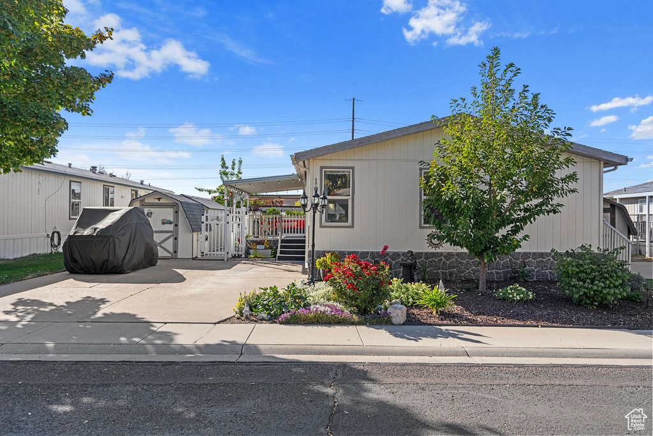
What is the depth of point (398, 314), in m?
5.863
